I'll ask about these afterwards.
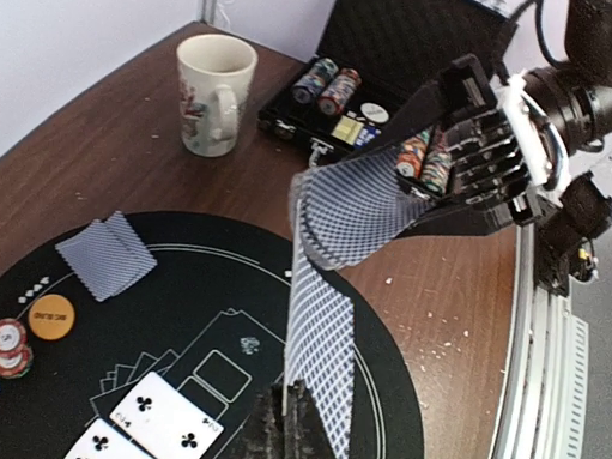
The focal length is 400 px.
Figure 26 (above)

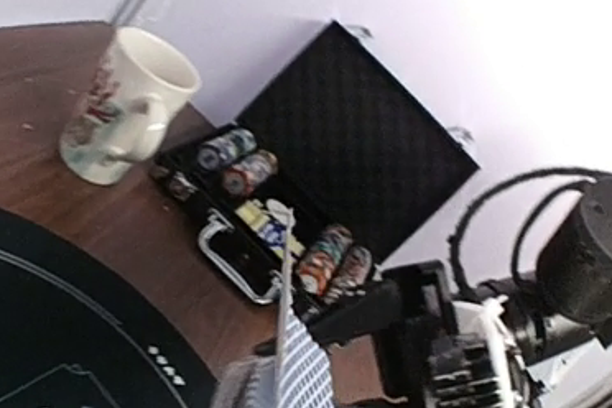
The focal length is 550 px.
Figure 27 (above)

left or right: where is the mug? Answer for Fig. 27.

left

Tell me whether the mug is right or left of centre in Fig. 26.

left

